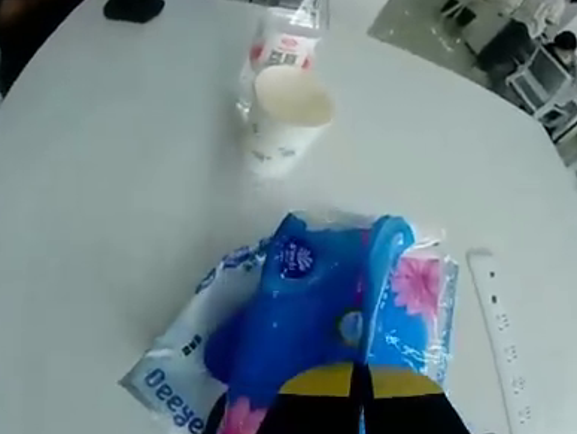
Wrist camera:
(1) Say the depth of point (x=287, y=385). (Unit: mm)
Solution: 90 millimetres
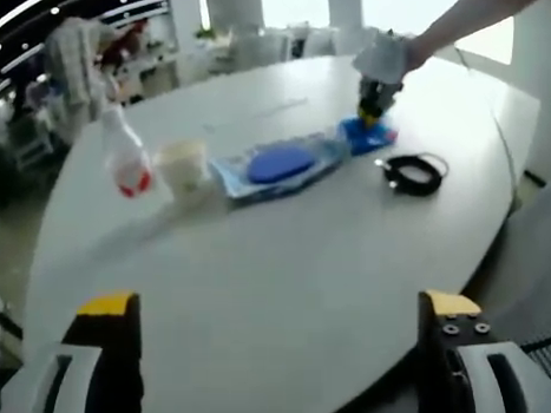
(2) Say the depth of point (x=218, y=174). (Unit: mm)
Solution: 386 millimetres
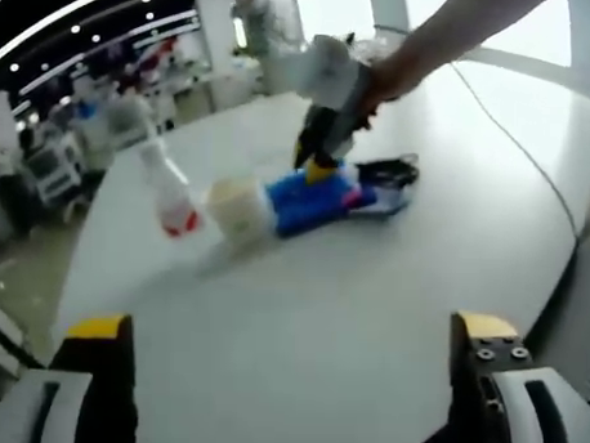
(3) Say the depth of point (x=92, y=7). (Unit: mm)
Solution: 2578 millimetres
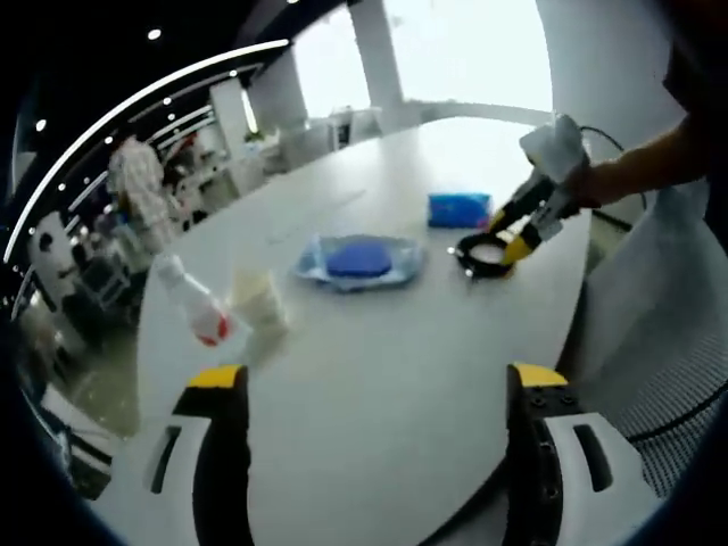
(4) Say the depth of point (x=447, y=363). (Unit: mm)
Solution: 250 millimetres
